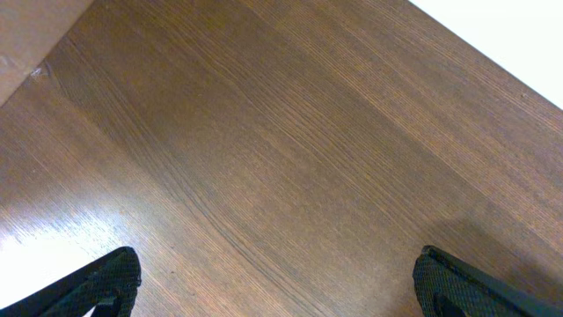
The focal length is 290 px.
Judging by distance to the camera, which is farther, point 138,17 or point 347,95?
point 138,17

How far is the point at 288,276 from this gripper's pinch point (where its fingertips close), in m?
0.304

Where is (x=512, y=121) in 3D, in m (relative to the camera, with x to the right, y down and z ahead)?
(0.300, -0.051, 0.370)

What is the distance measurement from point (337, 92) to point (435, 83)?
0.435 ft

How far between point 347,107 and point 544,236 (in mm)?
295

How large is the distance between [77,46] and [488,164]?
2.014 feet

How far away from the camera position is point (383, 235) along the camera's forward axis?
37.0 cm

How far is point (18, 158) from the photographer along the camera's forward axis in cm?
42.4

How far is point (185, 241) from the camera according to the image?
1.282 ft

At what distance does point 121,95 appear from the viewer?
1.378 feet

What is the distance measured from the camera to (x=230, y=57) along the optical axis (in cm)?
41.2

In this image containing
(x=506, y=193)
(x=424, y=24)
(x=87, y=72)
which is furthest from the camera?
(x=87, y=72)

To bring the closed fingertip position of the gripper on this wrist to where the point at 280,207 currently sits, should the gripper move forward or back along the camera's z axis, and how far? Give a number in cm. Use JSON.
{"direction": "forward", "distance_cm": 28.9}

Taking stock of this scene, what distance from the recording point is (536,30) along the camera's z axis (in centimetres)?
37.4

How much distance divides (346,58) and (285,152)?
15.6cm

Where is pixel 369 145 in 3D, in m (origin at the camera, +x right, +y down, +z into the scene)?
(0.115, -0.019, 0.383)

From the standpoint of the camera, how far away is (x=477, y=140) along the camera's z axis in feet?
1.220

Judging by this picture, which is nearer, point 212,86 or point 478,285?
point 478,285

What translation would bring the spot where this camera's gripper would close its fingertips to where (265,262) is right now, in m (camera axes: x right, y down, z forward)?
(-0.024, 0.103, 0.284)

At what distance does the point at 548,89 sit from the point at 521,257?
8.61 inches

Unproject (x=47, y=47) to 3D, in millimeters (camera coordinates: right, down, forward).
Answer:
(-363, -171, 433)

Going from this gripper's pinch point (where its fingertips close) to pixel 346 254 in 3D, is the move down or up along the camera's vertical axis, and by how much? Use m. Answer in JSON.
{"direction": "down", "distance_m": 0.089}

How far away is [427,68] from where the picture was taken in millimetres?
386

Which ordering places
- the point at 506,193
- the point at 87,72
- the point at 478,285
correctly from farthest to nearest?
the point at 87,72
the point at 506,193
the point at 478,285

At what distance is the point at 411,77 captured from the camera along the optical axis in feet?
1.270

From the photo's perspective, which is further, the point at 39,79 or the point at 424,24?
the point at 39,79
